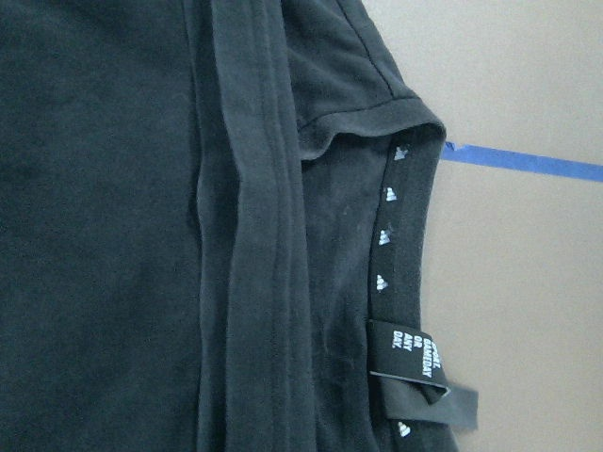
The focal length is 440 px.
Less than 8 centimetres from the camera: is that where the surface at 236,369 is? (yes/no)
No
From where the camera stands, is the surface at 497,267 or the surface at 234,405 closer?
The surface at 234,405
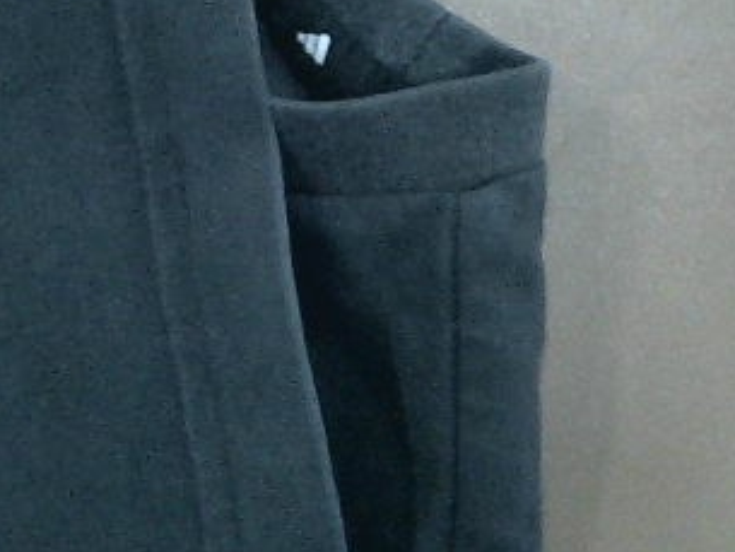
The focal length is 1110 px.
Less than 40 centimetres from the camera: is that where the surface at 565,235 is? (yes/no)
Yes
